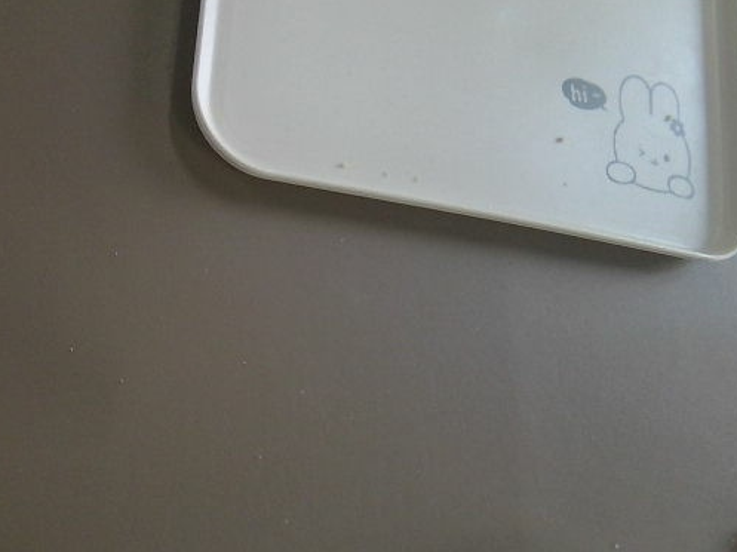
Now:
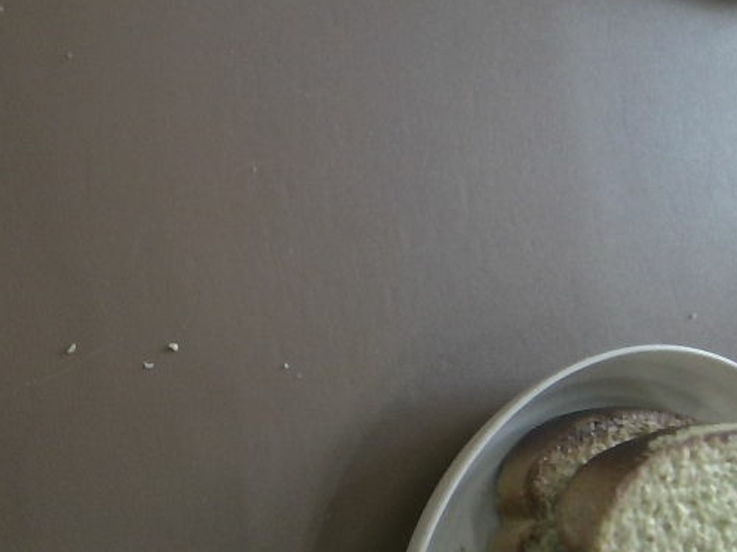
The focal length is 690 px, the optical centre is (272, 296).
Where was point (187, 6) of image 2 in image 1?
[211, 332]
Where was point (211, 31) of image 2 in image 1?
[228, 350]
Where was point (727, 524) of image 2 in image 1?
out of view
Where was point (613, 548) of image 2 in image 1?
out of view
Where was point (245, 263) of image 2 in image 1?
[250, 534]
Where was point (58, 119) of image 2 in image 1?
[111, 433]
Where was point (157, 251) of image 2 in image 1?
[183, 531]
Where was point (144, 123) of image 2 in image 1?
[175, 430]
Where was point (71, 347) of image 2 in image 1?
out of view
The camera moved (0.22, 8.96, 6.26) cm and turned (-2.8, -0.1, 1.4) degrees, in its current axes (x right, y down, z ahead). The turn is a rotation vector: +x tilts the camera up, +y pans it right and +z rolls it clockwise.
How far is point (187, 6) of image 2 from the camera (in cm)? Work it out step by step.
Same point in image 1: (211, 332)
Lens distortion: small
Corrected for the turn = (211, 332) rotated by (2.8, 0.1, -1.4) degrees = (213, 300)
Parallax in y = 300 − 6 = 294 px
Pixels from centre = 300 − 296 = 4 px
Depth = (focal length × move down − pixels from centre × move ahead) ÷ parallax = (690 × 8.96 − 4 × 6.26) ÷ 294 = (6182.4 − 25.04) ÷ 294 = 6157.36 ÷ 294 = 20.9 cm
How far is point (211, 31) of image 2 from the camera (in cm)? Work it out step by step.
Same point in image 1: (228, 350)
Lens distortion: small
Corrected for the turn = (228, 350) rotated by (2.8, 0.1, -1.4) degrees = (230, 317)
Parallax in y = 317 − 31 = 286 px
Pixels from centre = 317 − 296 = 21 px
Depth = (focal length × move down − pixels from centre × move ahead) ÷ parallax = (690 × 8.96 − 21 × 6.26) ÷ 286 = (6182.4 − 131.46) ÷ 286 = 6050.94 ÷ 286 = 21.2 cm
